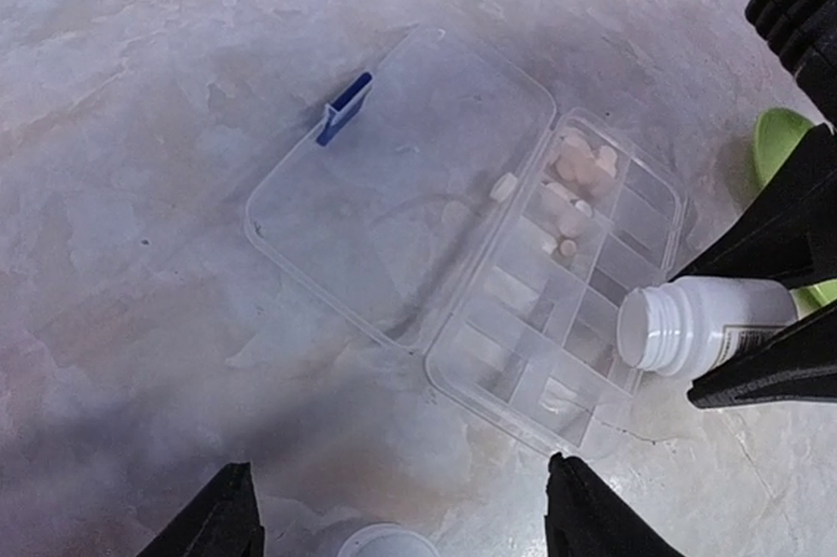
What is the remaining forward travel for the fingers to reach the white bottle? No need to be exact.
4 cm
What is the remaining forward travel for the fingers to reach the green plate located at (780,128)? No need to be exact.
20 cm
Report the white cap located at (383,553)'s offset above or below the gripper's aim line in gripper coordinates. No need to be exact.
Down by 5 cm
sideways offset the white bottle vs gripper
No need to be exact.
Right by 8 cm
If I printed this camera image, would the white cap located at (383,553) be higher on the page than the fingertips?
No
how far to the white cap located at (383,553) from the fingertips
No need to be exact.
6 cm
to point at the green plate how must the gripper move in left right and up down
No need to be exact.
Right by 24 cm, up by 3 cm
